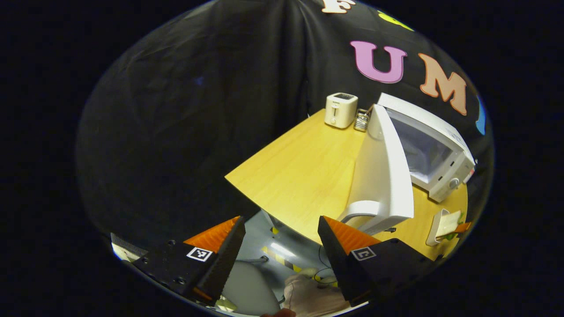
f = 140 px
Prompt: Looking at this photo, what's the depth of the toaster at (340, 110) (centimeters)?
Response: 55.1

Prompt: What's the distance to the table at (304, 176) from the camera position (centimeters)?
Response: 42.7

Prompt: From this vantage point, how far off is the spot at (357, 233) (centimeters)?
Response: 9.6

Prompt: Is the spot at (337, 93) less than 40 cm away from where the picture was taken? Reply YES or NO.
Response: NO

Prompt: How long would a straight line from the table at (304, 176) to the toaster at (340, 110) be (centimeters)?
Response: 38.4

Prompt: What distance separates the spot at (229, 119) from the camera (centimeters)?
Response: 52.4

